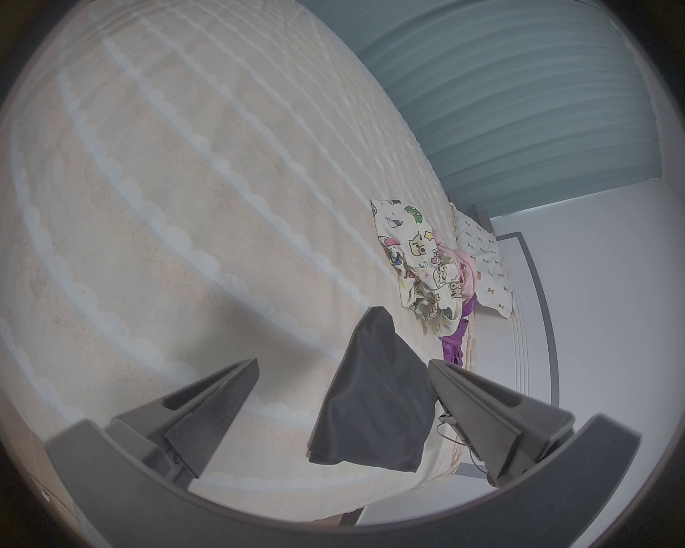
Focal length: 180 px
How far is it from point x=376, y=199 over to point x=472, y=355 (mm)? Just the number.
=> 948
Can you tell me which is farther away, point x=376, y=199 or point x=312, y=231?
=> point x=376, y=199
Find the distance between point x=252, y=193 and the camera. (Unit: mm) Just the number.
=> 158
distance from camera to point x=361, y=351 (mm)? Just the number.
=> 212
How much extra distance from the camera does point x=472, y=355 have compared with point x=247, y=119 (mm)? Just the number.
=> 633
